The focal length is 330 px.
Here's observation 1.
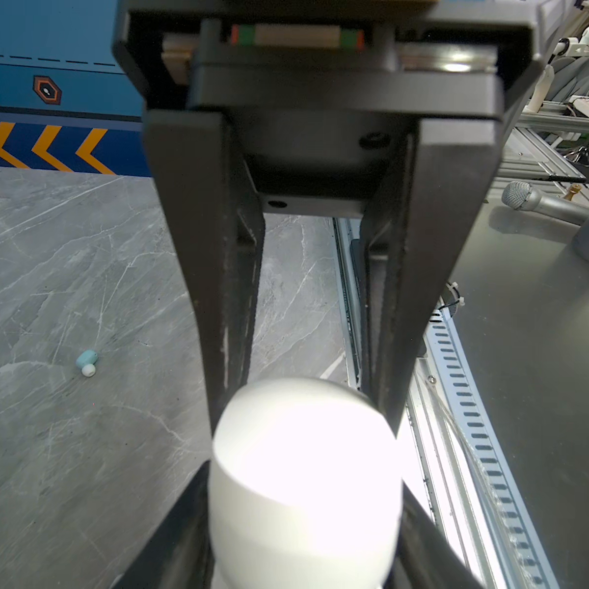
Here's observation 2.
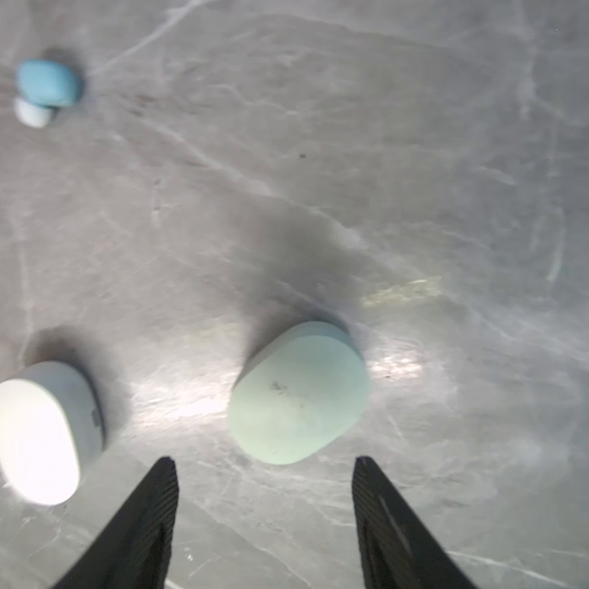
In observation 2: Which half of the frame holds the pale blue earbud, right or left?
left
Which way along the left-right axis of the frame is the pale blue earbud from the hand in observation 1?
left
